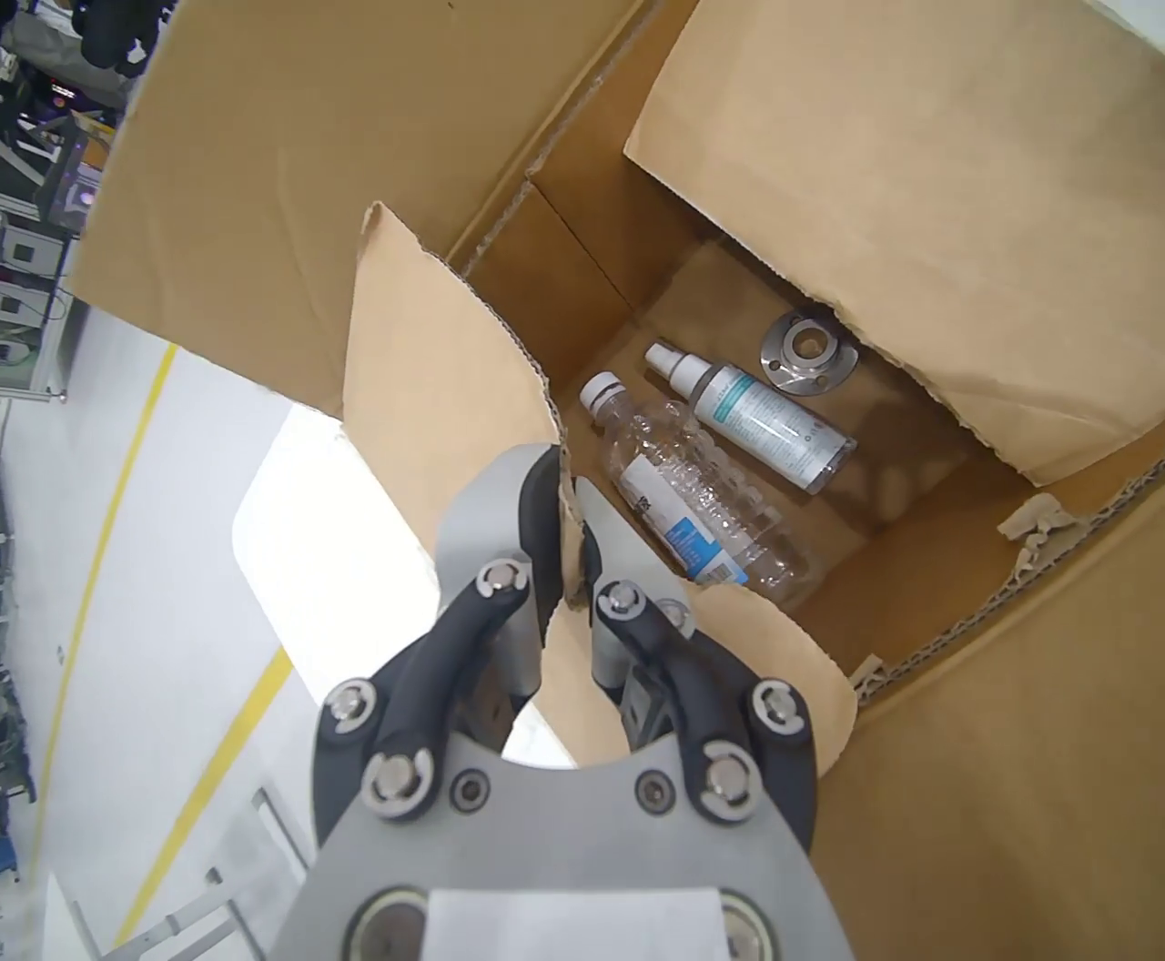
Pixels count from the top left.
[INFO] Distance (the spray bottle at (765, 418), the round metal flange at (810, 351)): 6 centimeters.
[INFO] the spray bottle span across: 4 centimeters.
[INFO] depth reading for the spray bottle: 25 centimeters.
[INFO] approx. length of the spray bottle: 14 centimeters.
